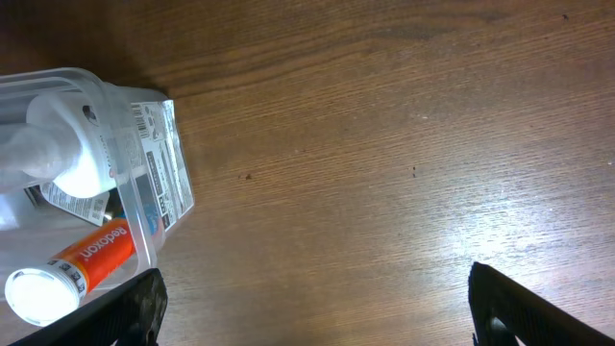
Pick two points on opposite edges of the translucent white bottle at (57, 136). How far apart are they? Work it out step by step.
Actual size ≈ 5.0 cm
Edges: (57, 92), (57, 185)
Size in pixels = 185 - 92 = 93 px
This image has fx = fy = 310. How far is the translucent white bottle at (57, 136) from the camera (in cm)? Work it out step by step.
Distance from the camera = focal length * actual size / size in pixels = 310 * 5.0 / 93 = 16.7 cm
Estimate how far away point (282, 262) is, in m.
0.295
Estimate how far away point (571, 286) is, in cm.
28.0
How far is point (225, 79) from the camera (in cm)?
25.6
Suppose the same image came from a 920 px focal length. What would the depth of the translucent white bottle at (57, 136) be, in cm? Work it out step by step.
Distance from the camera = focal length * actual size / size in pixels = 920 * 5.0 / 93 = 49.5 cm
